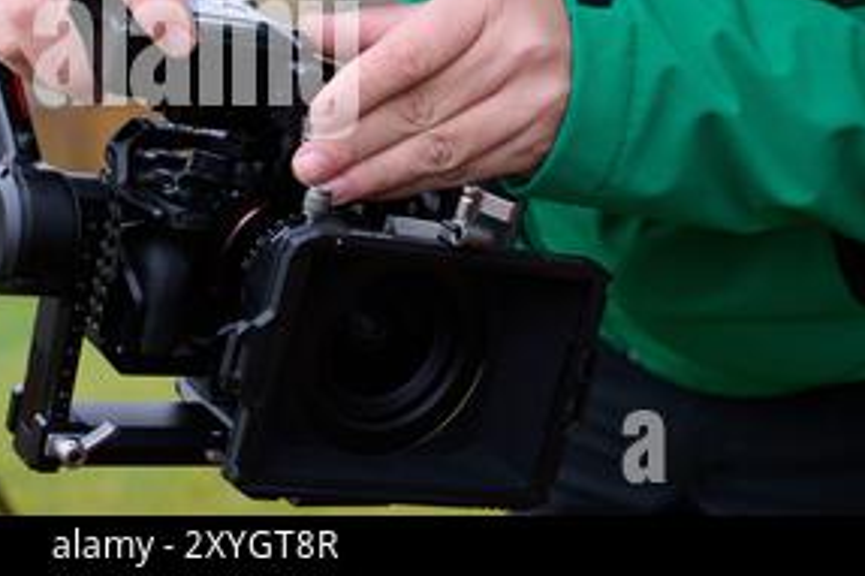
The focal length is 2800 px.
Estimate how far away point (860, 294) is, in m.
1.485
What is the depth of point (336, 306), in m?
1.329
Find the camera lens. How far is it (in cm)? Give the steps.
Location: (393, 360)
Opposite edges: (333, 435), (456, 284)
Size in pixels = sqrt((456 - 333)^2 + (435 - 284)^2) = 195 px
Physical size ≈ 9.6 cm
Distance from the camera = focal length * physical size / size in pixels = 2800 * 9.6 / 195 = 137.8 cm
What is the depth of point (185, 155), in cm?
137.6
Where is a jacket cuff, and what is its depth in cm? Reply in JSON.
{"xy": [592, 85], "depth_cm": 128.5}
